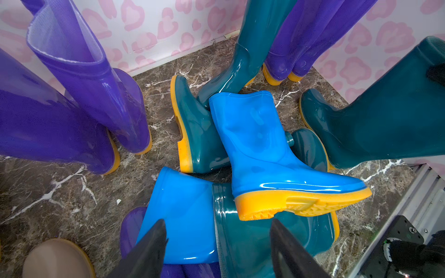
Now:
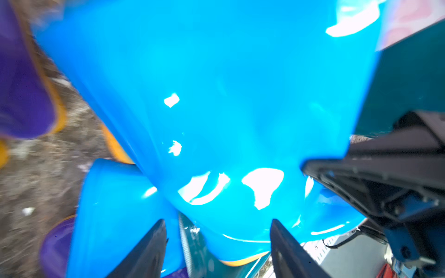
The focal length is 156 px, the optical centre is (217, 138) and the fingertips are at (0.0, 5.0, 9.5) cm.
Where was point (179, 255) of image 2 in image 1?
[212, 242]
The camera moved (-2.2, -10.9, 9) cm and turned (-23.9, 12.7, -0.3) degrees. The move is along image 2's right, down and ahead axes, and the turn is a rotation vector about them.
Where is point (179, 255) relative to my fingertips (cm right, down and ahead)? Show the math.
Match in image 1: (212, 242)
Lens distortion: small
With the camera's turn undone = (212, 242) rotated by (23.9, -12.7, 0.3) degrees = (179, 166)
Disparity in y = 166 - 255 = -89 px
Pixels from centre = 166 - 138 = 28 px
Depth = (focal length * move down - pixels from centre * move ahead) / disparity = (156 * (-10.9) - 28 * 9) / (-89) = (-1700.4 - 252) / (-89) = -1952.4 / (-89) = 21.9 cm
Right of the camera ~ -5.3 cm
Down from the camera ~ 15.4 cm
Offset = (right, down, depth) - fingertips = (-5.3, 15.4, 21.9) - (0.0, 5.0, 9.5) = (-5.3, 10.4, 12.4) cm
Between the fingers? no
